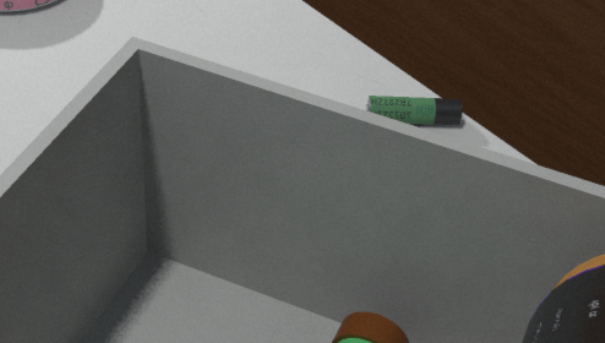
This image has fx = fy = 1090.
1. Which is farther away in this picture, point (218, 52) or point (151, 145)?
point (218, 52)
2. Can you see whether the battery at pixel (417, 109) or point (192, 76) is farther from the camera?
battery at pixel (417, 109)
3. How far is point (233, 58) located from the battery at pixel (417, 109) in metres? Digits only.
0.114
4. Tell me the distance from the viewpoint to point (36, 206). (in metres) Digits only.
0.389
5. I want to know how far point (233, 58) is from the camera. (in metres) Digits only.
0.625
